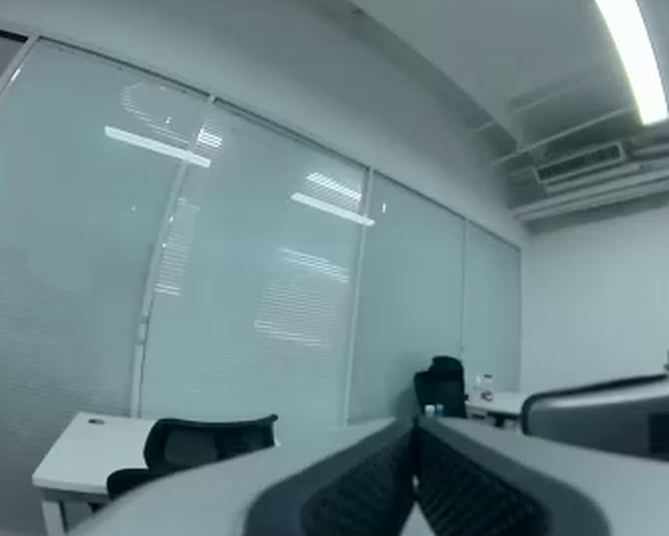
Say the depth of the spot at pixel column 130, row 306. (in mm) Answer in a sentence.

From the lens, the spot at pixel column 130, row 306 is about 1395 millimeters away.

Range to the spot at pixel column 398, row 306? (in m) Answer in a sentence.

Along the camera's viewing axis, the spot at pixel column 398, row 306 is 2.244 meters out.

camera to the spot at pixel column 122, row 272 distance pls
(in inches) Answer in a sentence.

Along the camera's viewing axis, the spot at pixel column 122, row 272 is 54.9 inches out.

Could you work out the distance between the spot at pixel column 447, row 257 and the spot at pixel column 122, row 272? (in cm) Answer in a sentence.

The direct distance between the spot at pixel column 447, row 257 and the spot at pixel column 122, row 272 works out to 242.6 centimeters.

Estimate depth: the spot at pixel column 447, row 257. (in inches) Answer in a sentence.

The spot at pixel column 447, row 257 is at a depth of 102.7 inches.

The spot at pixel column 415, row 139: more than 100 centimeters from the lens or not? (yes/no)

yes

